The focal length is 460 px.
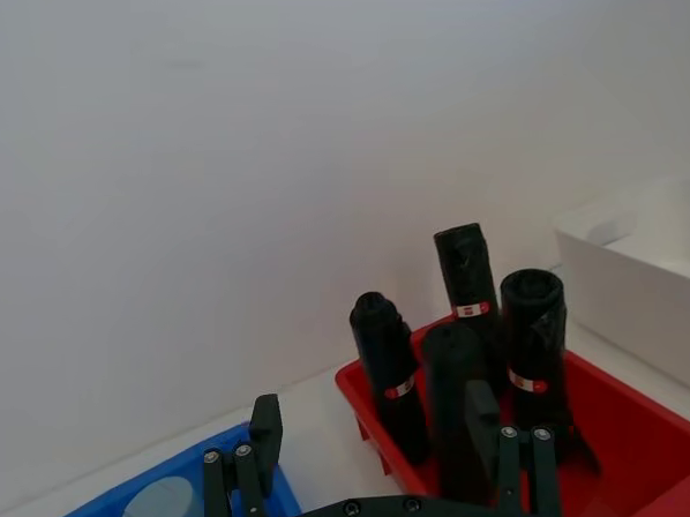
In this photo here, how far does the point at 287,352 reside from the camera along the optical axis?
1.639ft

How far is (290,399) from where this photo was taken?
1.632 feet

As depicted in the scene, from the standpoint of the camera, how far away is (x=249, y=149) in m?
0.413

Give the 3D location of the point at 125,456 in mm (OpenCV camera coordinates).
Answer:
(-223, 201, 464)

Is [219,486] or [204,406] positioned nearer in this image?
[219,486]

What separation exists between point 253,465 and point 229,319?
12.80 inches

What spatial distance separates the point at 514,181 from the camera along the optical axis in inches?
21.08

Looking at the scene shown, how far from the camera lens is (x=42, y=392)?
1.347ft

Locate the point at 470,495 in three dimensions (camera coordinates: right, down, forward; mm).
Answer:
(79, 150, 286)

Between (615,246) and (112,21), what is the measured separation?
55.6 cm

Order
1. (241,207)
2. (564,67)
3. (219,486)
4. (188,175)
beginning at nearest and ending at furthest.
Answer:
(219,486)
(188,175)
(241,207)
(564,67)

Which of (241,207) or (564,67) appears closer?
(241,207)

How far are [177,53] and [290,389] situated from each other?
0.353m

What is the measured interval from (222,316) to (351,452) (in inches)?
7.06

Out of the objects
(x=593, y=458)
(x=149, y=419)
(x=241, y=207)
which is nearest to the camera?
(x=593, y=458)

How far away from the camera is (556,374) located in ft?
0.990

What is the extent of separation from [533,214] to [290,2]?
37.3 centimetres

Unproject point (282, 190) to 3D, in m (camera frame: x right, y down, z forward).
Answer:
(-0.060, -0.065, 0.437)

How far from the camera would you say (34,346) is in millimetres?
396

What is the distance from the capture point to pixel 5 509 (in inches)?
16.99

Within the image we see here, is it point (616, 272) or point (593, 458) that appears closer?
point (593, 458)

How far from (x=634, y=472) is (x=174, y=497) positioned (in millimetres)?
320

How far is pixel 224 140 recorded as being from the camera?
40.2 cm
